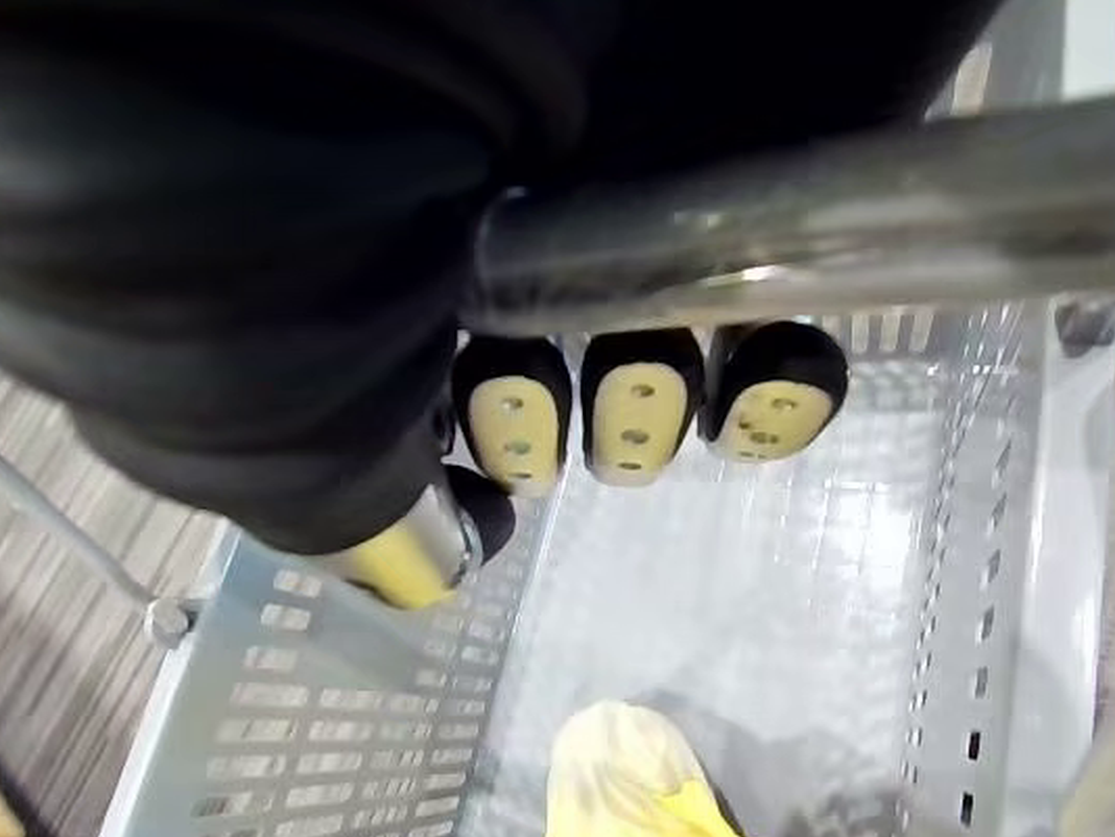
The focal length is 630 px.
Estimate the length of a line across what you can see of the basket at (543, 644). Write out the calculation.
Physical size ~ 26.9 cm
Opposite edges: (183, 646), (1095, 642)
Size in the image = sqrt((1095 - 183)**2 + (646 - 642)**2) = 912 px
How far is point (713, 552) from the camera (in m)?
0.370
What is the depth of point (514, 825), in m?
0.362
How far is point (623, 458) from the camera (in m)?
0.104
